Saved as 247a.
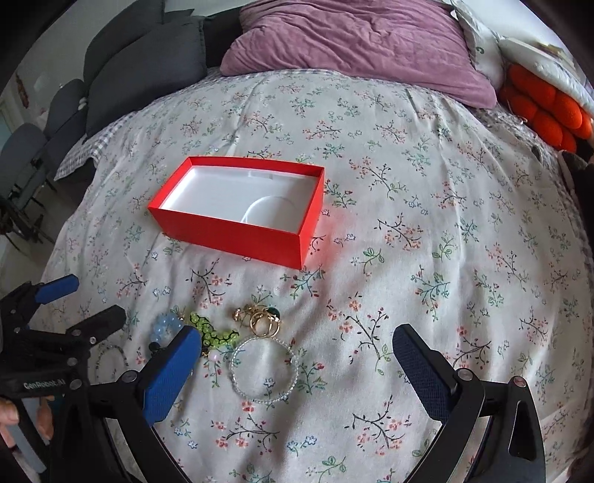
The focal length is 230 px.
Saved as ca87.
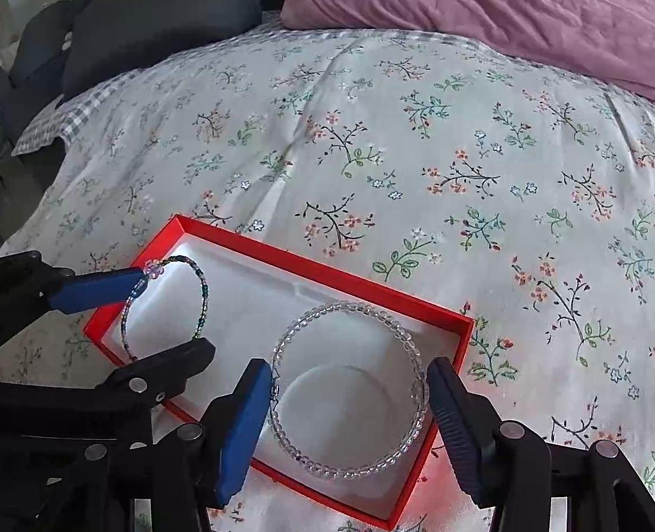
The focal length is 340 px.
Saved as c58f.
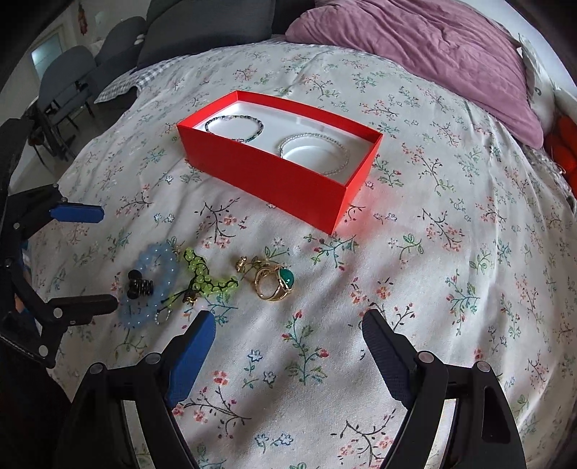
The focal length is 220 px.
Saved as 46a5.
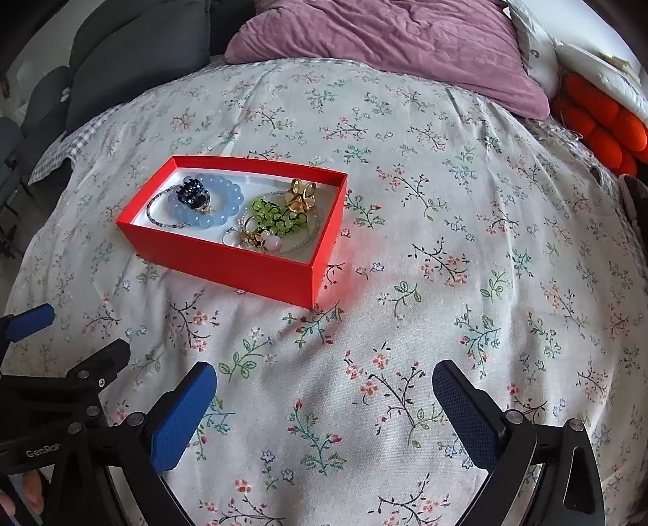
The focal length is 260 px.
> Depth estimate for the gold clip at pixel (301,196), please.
19.1 centimeters
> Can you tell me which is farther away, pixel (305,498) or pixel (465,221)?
Pixel (465,221)
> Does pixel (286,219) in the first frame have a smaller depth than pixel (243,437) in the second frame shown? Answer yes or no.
No
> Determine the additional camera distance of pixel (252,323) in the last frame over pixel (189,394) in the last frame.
10.3 centimeters
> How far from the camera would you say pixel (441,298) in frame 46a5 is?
18.4 centimeters
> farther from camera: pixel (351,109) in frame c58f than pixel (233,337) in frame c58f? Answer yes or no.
Yes
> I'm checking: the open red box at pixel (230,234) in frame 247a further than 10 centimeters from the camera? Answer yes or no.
Yes
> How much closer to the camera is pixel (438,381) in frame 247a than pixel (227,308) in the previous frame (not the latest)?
9.5 centimeters
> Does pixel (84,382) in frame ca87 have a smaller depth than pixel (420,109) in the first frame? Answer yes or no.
Yes
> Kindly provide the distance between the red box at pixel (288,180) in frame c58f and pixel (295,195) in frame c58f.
1.5 centimeters
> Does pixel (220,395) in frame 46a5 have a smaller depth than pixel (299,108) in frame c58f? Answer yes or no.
Yes
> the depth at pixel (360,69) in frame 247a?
41.4 centimeters
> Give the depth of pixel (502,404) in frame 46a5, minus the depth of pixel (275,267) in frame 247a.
-8.9 centimeters
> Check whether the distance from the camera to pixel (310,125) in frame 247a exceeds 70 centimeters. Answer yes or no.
No
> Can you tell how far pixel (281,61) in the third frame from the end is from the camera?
35.6 centimeters
